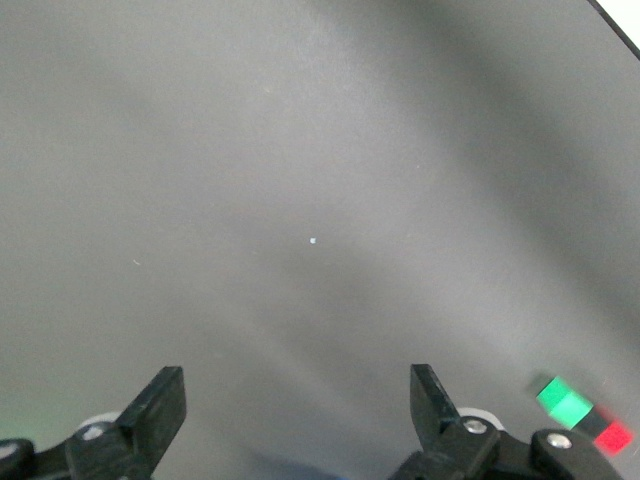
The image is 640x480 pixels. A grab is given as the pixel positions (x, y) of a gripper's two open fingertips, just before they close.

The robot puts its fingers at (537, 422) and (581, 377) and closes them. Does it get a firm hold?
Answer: Yes

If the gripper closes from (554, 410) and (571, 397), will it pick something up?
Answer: No

